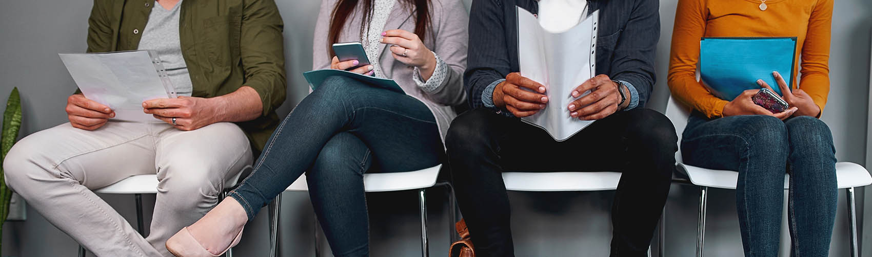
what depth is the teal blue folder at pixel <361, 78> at Approximately 1.98 m
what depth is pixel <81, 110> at Approximately 2.12 m
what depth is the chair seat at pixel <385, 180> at Approximately 2.03 m
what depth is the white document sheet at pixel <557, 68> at Approximately 1.70 m
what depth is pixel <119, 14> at Approximately 2.40 m
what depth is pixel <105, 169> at Approximately 2.09 m
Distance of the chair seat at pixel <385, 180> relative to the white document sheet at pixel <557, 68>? Approximately 0.58 m
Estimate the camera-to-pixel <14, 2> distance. Approximately 2.82 m
